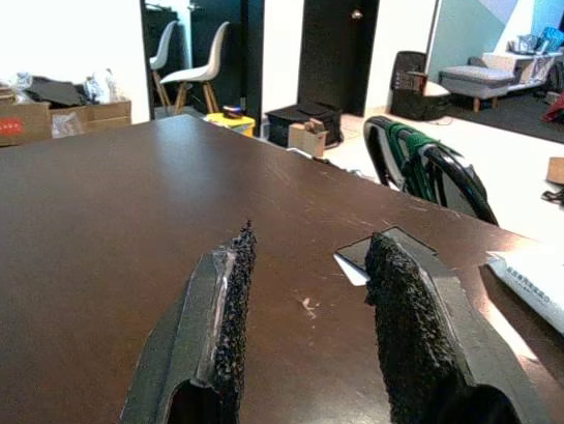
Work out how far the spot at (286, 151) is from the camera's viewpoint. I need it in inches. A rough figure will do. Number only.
31

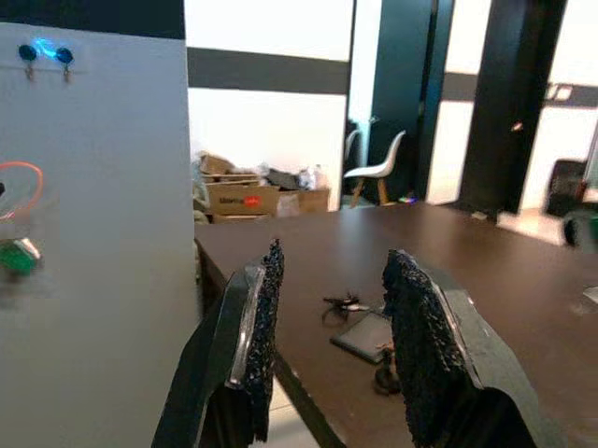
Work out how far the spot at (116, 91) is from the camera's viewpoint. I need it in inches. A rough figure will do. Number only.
21

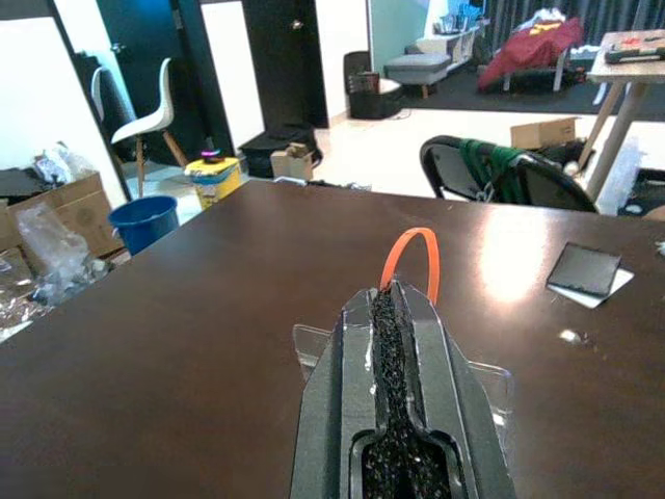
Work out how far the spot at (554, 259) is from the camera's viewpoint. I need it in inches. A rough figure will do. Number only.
22

